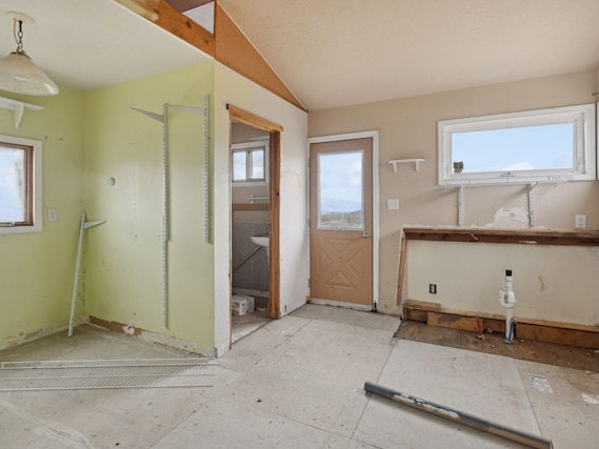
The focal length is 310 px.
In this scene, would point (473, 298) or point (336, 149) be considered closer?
point (473, 298)

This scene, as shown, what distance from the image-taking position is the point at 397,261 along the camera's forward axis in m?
3.62

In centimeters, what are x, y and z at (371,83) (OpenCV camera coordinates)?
(79, -155, 340)

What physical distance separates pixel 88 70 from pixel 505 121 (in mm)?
3983

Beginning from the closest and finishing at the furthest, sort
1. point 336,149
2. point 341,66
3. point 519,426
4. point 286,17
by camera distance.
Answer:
1. point 519,426
2. point 286,17
3. point 341,66
4. point 336,149

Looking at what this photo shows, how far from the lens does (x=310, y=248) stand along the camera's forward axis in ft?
13.4

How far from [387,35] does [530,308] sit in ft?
9.70

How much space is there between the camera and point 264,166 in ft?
14.6

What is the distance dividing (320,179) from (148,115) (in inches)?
81.7

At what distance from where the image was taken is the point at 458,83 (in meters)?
3.20

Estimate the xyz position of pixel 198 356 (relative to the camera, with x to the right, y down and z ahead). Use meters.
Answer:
(-0.84, 1.11, 2.63)

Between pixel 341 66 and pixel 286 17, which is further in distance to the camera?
pixel 341 66

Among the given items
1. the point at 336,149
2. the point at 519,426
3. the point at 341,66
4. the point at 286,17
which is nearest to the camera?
the point at 519,426

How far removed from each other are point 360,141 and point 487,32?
1607mm

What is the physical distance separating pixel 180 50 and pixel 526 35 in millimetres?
2825

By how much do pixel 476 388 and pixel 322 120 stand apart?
128 inches

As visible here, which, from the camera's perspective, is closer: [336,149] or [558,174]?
[558,174]

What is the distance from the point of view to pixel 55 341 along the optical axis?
303 centimetres

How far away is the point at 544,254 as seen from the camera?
9.70 ft

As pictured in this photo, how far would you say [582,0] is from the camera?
2.19 metres

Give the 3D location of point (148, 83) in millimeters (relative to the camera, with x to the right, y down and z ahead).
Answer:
(-1365, -1284, 2896)

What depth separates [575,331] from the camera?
8.90 feet

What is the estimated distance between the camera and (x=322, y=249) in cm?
402
